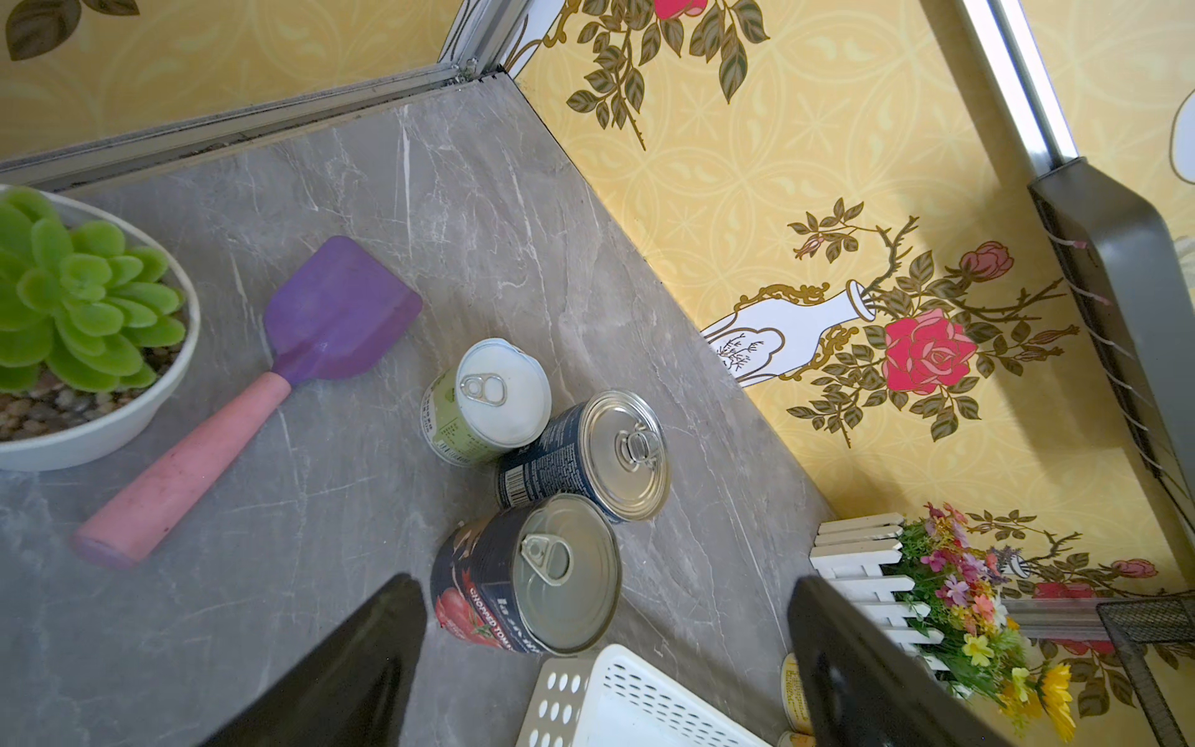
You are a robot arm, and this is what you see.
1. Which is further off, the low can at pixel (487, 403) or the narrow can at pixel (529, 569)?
The low can
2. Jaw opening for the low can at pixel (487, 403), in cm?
6.8 centimeters
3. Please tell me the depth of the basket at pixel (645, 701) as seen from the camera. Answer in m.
0.326 meters
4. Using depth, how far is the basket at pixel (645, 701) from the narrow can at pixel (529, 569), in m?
0.201 meters
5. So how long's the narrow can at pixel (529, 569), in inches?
4.9 inches
